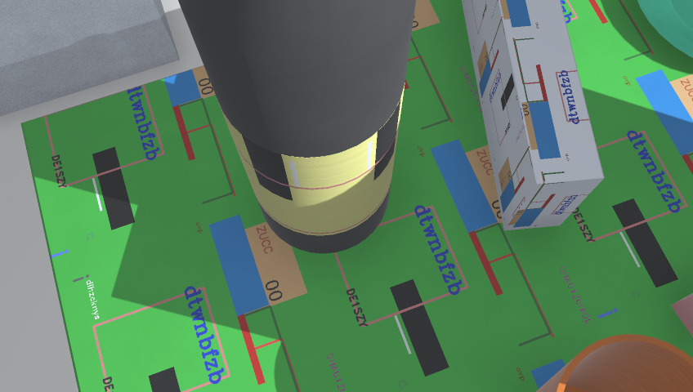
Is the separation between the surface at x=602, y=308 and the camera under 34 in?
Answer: Yes.
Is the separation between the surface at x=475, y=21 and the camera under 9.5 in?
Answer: No.
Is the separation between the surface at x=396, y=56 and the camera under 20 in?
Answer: Yes.
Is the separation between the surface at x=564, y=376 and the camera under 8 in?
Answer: No.
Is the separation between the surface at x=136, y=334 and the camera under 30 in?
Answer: Yes.
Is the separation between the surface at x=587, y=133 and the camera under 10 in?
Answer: No.
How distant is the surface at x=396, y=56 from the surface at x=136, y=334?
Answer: 10.4 in.
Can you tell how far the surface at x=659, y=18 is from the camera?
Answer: 18.9 in.
